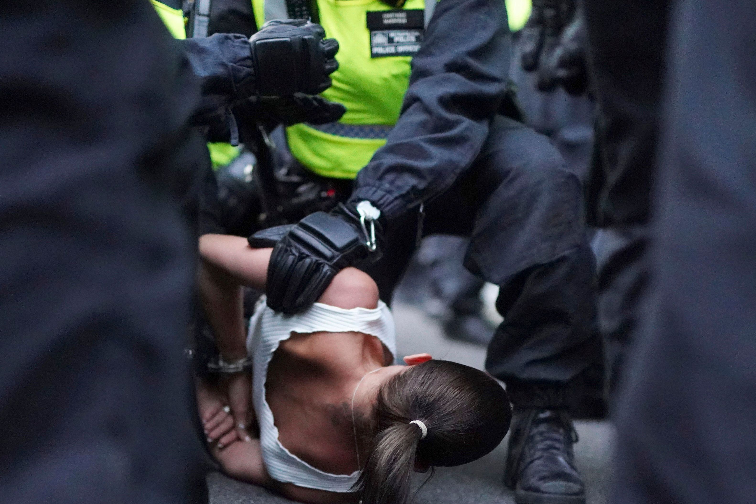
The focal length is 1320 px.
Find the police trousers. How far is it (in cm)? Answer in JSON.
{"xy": [521, 264], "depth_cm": 228.1}
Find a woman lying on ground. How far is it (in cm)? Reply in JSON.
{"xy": [336, 397], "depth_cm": 212.0}
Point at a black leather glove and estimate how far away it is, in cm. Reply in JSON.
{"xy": [317, 252], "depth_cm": 211.5}
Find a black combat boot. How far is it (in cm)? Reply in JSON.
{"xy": [544, 462], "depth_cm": 225.3}
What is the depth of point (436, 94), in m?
2.303
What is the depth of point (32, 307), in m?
1.373
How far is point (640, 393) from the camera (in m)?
1.338
